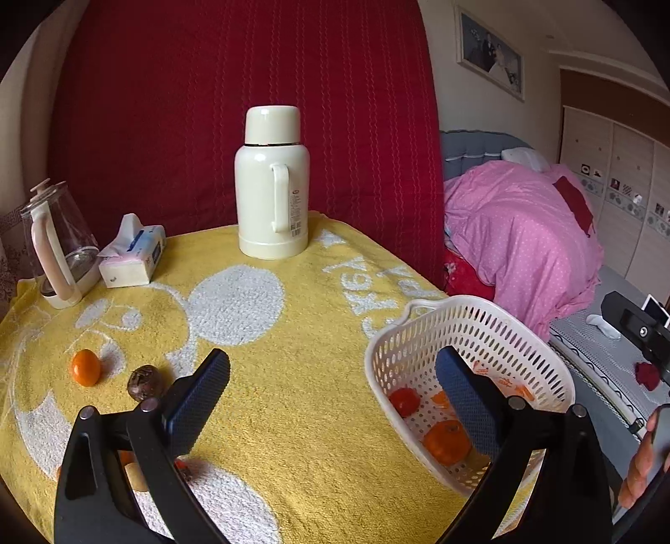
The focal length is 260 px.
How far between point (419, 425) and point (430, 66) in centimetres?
146.1

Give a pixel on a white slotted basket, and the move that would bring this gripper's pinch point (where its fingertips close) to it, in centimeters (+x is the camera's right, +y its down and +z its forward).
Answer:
[473, 310], offset (14.5, 0.0, 10.3)

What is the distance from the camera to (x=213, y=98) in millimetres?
668

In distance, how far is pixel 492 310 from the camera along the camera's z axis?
222 millimetres

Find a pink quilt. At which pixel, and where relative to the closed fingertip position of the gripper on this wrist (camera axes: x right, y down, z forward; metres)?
[524,234], offset (0.781, -0.203, 0.696)

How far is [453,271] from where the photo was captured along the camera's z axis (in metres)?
1.22

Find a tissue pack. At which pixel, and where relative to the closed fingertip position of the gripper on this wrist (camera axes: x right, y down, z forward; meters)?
(134, 251), offset (-0.306, -0.073, 0.183)

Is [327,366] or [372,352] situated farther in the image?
[327,366]

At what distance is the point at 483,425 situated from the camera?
2.47 inches

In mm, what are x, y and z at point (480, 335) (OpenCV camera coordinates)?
(156, 62, 233)

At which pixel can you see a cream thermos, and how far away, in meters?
(272, 184), 0.346 meters

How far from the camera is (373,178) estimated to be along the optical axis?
975mm

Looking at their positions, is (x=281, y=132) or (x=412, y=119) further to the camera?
(x=412, y=119)

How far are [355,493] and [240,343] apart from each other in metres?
0.19

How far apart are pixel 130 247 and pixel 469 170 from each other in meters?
1.62

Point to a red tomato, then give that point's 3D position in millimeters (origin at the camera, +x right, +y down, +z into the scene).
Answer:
(404, 402), at (61, 105, 191)

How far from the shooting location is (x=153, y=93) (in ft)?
1.85

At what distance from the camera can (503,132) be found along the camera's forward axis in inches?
60.88

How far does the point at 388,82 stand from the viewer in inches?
34.33

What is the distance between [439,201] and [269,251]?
3.266 ft

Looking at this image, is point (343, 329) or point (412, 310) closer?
point (412, 310)

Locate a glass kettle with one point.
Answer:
[59, 247]

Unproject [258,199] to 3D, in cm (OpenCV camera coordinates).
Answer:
(-11.0, -11.4, 36.1)
